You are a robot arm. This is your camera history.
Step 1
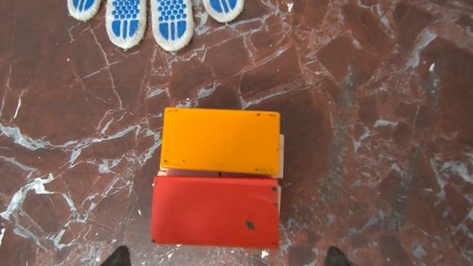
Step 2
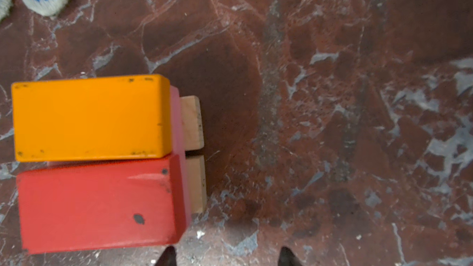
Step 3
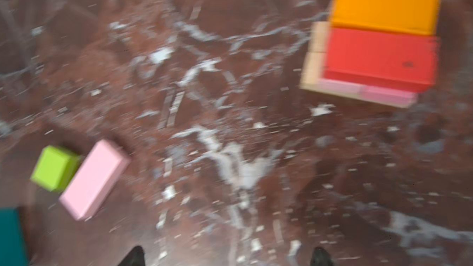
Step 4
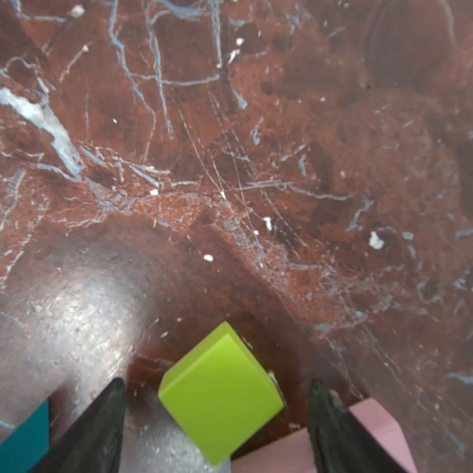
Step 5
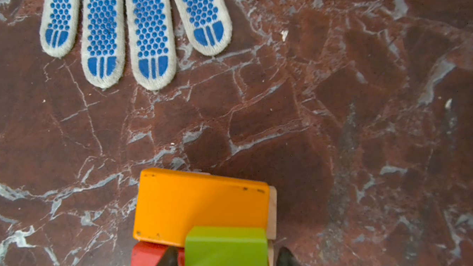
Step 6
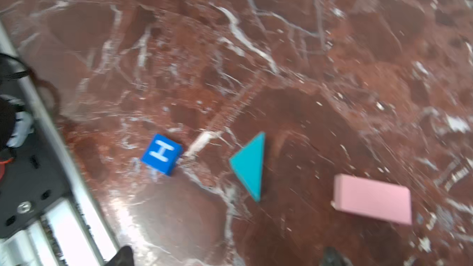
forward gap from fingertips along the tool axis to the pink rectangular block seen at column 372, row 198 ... 10.0 cm.
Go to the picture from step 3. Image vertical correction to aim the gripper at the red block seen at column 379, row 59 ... Up.
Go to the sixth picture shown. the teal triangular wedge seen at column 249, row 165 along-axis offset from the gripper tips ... 11.2 cm.
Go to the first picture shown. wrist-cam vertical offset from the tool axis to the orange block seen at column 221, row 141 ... Up: 2.7 cm.
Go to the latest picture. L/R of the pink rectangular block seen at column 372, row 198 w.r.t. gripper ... Right.
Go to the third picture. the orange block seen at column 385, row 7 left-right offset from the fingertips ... Right: 10.4 cm.
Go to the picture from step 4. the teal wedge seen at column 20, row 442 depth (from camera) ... 8.4 cm.
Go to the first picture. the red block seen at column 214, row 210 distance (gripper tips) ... 2.1 cm.
